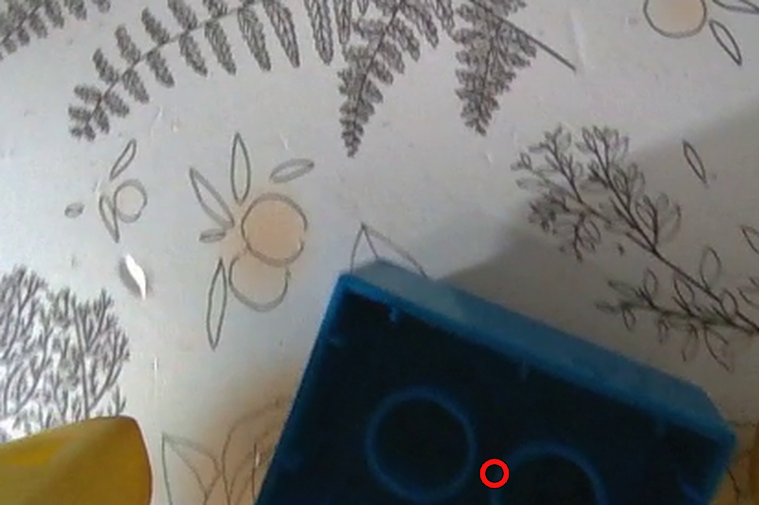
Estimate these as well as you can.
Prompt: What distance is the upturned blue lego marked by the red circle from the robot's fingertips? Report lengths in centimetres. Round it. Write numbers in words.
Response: One centimetre

